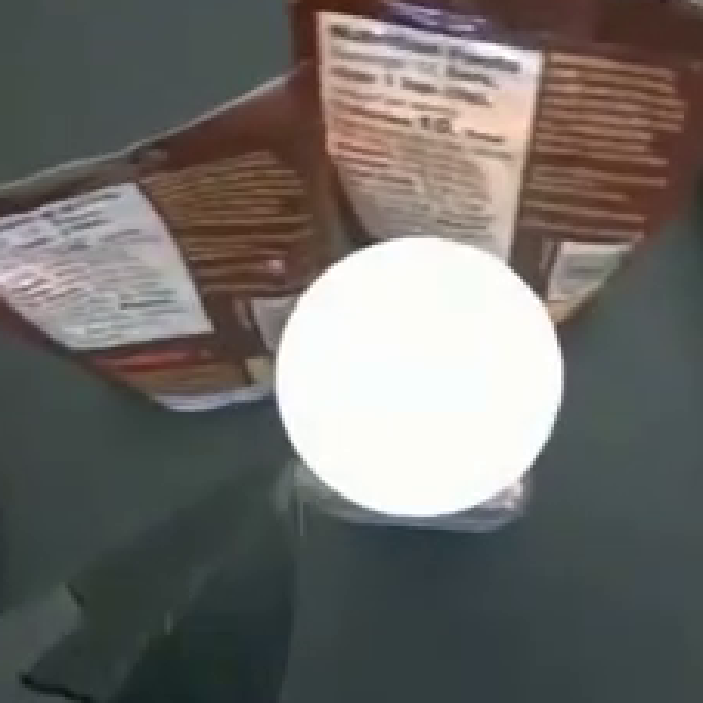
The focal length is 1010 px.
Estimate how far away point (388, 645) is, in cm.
24.8
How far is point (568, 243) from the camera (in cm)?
21.3
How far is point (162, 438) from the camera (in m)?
0.259
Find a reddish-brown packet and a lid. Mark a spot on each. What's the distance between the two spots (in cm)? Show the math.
Reddish-brown packet: pixel (521, 91), depth ≈ 17.8 cm
Lid: pixel (419, 351), depth ≈ 15.5 cm
Gap in the image plane ≈ 4.9 cm
Depth gap = 17.8 - 15.5 = 2.3 cm
Total distance = √(gap in the image plane² + depth gap²) = √(4.9² + 2.3²) = 5.4 cm
